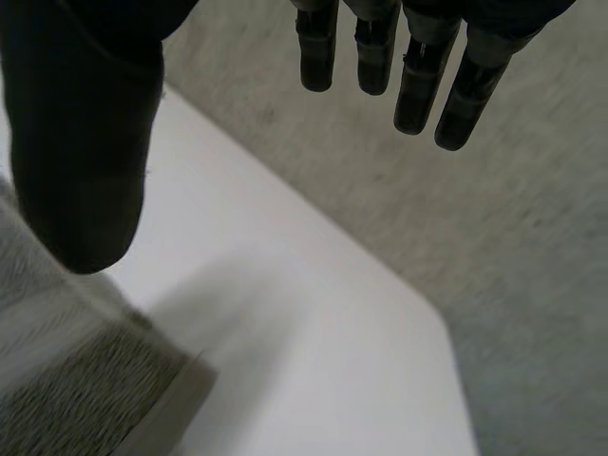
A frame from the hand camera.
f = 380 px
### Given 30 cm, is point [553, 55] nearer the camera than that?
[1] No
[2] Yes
[1] No

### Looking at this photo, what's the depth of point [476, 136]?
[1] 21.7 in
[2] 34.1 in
[1] 21.7 in

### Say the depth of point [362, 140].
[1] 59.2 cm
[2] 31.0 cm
[1] 59.2 cm

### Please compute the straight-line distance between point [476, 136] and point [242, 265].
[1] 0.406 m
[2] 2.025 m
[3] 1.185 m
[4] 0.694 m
[1] 0.406 m

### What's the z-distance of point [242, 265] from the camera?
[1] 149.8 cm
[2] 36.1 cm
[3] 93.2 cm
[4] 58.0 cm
[2] 36.1 cm

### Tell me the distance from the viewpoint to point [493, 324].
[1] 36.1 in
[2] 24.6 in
[2] 24.6 in

